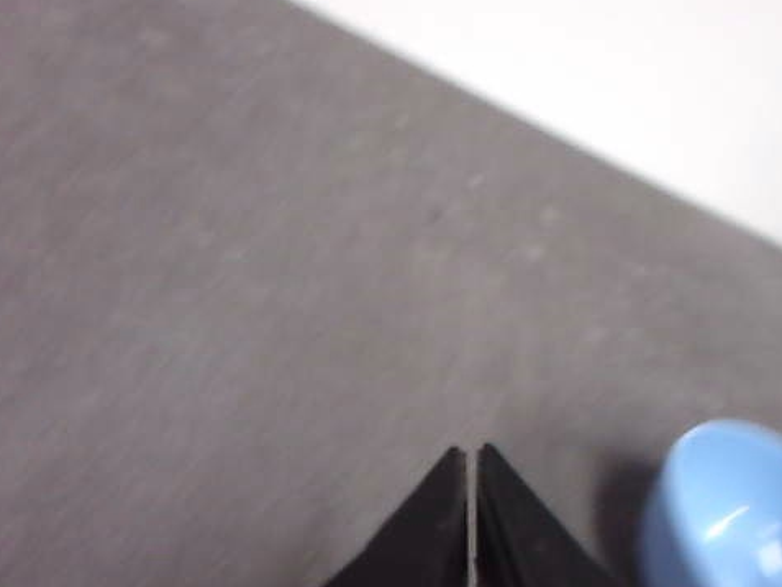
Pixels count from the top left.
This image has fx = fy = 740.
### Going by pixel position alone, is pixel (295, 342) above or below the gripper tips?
above

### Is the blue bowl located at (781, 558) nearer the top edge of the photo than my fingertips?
no

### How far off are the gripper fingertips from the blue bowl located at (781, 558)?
11.1 inches

